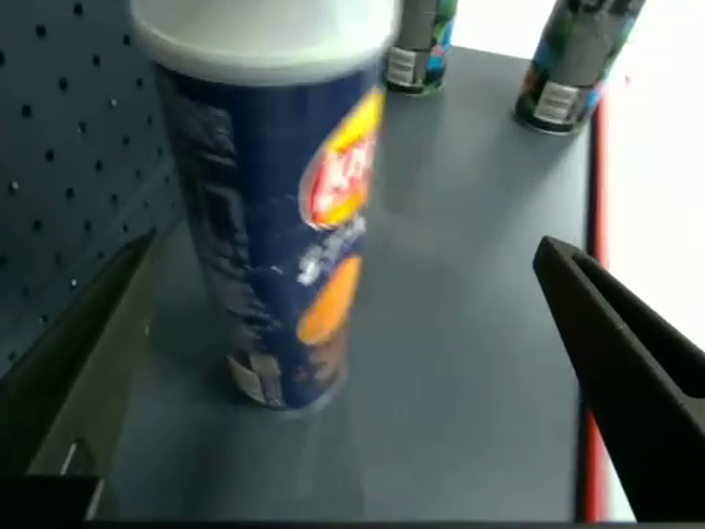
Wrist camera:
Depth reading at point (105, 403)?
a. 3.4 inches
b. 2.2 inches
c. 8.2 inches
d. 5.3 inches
a.
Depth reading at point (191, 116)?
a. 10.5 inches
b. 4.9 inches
b.
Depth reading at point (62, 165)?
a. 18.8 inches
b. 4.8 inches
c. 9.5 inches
c.
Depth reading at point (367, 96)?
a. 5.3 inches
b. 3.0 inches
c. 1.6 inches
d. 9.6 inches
a.
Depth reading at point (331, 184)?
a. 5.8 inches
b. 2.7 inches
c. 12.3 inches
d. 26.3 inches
a.
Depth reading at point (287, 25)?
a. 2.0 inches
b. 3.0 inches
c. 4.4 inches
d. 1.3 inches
c.
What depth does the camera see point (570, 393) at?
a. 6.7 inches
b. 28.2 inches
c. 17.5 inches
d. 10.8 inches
d.
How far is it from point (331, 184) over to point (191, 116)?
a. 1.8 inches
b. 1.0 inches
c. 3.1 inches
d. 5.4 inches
a.
